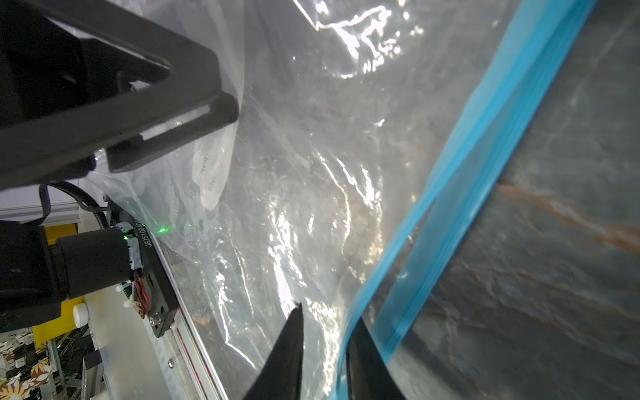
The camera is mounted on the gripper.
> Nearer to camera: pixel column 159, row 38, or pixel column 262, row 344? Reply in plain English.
Pixel column 159, row 38, I think.
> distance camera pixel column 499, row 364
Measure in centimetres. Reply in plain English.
I'd estimate 7.6 cm.
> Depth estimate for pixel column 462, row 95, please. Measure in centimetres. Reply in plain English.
The camera is 7.3 cm from pixel column 462, row 95.
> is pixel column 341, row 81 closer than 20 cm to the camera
Yes.
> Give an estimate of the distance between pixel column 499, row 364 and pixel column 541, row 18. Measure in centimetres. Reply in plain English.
I'd say 10.0 cm.
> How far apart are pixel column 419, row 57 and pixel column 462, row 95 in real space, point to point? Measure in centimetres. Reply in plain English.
Roughly 2.0 cm.
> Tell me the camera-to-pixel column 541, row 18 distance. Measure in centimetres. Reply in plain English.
I'd estimate 6.1 cm.
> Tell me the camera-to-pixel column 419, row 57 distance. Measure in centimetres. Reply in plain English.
About 8.0 cm from the camera.
